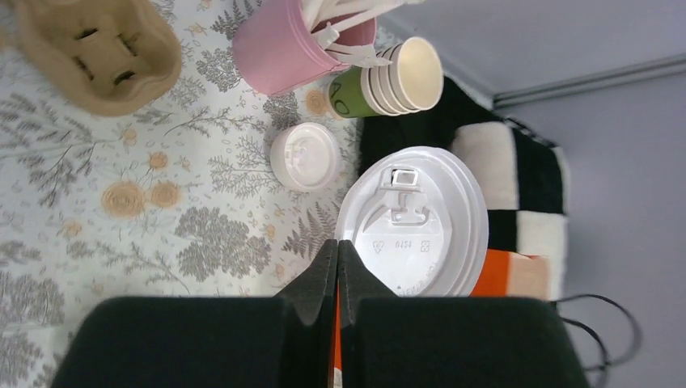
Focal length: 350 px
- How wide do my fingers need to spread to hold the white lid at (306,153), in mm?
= 95
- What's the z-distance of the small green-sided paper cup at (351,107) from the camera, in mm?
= 498
